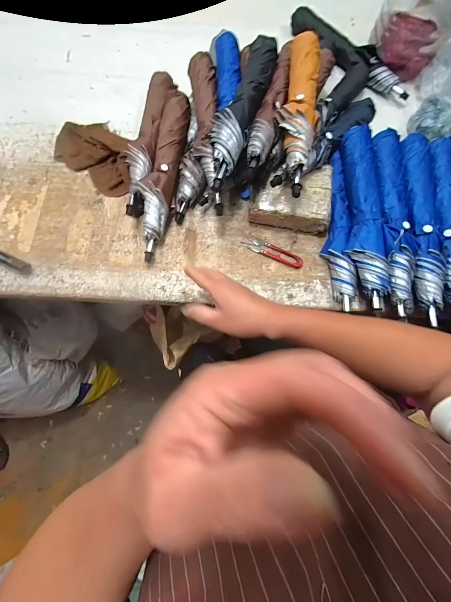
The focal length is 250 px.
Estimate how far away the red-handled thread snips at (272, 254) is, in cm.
46.5
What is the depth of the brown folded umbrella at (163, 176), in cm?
47.6
